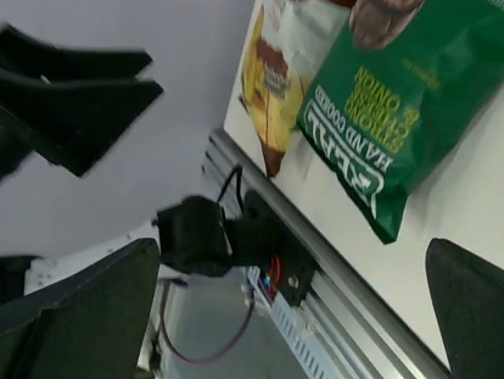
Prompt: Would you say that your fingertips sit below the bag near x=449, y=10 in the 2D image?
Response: yes

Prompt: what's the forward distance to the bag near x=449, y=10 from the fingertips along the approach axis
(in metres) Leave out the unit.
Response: 0.234

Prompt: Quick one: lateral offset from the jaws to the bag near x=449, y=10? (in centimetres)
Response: right: 11.3

